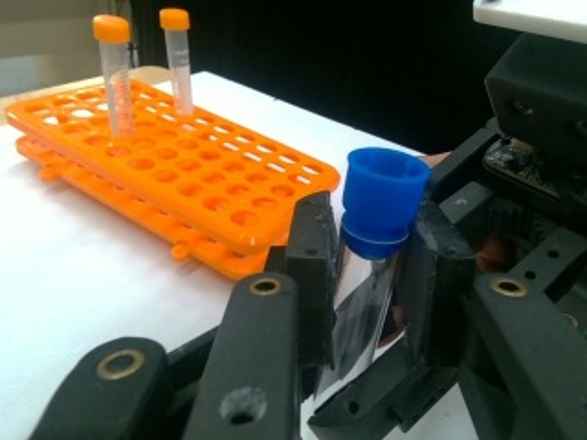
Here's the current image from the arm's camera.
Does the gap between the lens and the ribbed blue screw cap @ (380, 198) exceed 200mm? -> no
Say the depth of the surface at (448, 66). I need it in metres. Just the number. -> 0.948
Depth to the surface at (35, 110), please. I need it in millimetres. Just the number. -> 328
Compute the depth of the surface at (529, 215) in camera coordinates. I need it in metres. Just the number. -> 0.131
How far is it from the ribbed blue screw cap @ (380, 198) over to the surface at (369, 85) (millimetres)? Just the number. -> 1087
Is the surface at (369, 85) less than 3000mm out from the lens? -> yes
